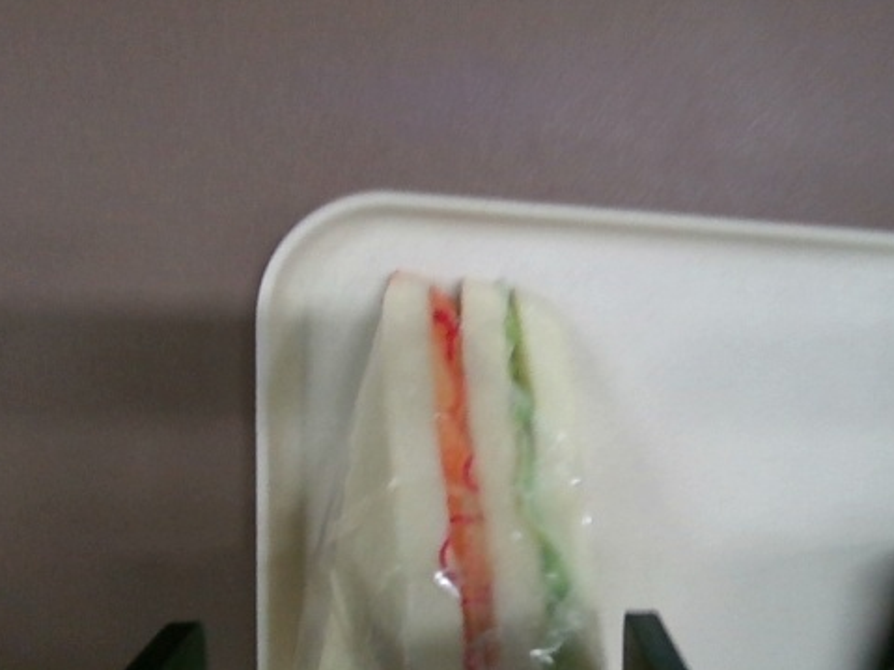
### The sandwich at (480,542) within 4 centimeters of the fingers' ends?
yep

